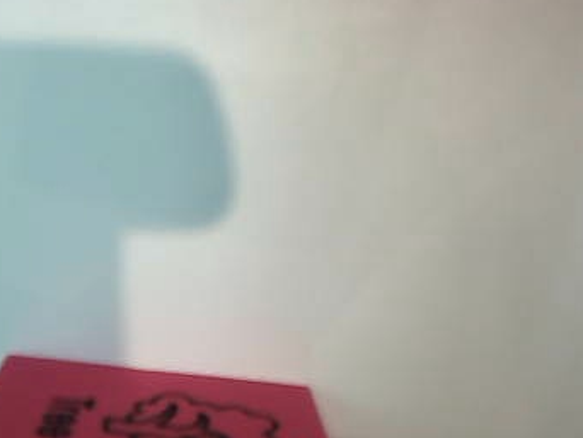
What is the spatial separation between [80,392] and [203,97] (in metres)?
0.049

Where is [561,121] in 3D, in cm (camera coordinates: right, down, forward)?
(4.1, -1.5, 12.6)

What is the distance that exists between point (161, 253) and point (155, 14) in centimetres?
3.6

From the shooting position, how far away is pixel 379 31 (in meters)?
0.119

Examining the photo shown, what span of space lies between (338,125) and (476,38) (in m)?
0.024

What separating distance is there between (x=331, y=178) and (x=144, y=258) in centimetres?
3.2

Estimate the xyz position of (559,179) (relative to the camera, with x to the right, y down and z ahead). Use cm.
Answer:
(4.2, -0.6, 12.8)

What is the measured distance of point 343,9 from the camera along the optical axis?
0.388 ft

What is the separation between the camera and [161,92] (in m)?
0.117

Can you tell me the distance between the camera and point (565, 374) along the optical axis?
0.135 m

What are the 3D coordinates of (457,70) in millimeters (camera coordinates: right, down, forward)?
(25, -22, 122)

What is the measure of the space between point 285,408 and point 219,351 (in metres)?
0.015

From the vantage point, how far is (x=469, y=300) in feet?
0.428

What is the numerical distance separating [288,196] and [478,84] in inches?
1.29

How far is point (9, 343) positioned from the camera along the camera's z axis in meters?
0.122

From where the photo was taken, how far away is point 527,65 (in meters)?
0.123

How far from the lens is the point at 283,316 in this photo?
12.7 cm

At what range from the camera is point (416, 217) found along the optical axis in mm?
126
